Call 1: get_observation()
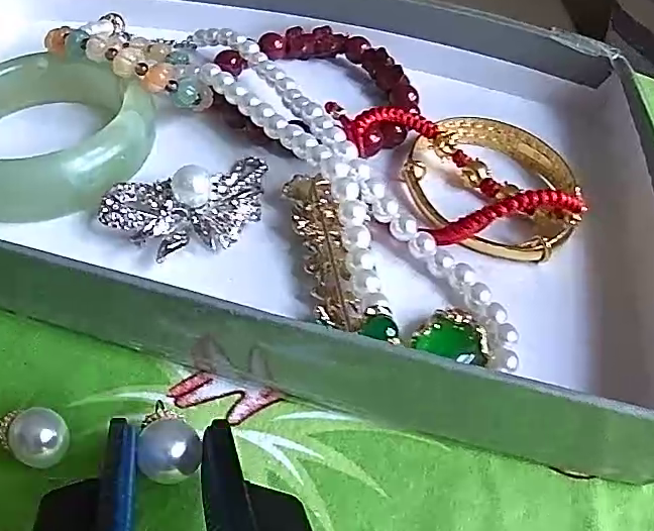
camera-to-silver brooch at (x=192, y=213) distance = 16.8 cm
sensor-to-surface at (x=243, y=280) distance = 16.5 cm
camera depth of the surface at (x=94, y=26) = 24.1 cm
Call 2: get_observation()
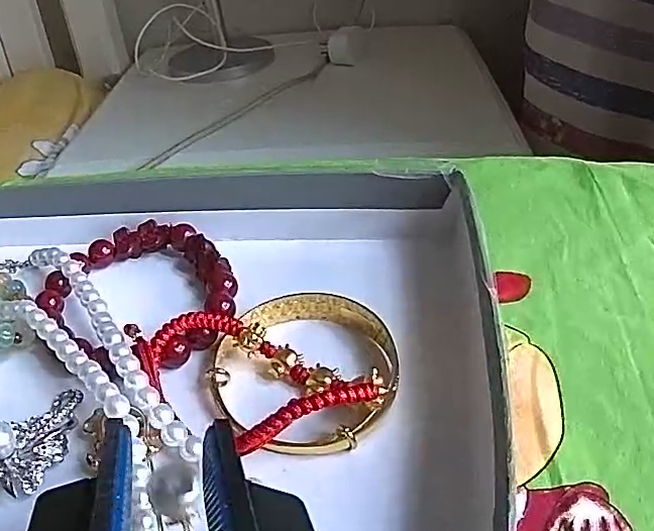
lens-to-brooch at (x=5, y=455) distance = 16.2 cm
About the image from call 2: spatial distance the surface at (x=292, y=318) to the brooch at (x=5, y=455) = 10.5 cm
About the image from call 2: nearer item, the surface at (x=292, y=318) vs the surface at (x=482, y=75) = the surface at (x=292, y=318)
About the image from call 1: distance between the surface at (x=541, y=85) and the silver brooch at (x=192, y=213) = 16.1 cm
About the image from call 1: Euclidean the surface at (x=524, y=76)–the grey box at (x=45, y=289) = 20.3 cm
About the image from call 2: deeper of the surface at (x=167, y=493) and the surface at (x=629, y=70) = the surface at (x=629, y=70)
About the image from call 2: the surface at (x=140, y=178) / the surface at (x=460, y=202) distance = 12.7 cm
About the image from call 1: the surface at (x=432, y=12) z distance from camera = 23.7 cm
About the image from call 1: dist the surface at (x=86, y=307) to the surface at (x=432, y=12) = 18.2 cm
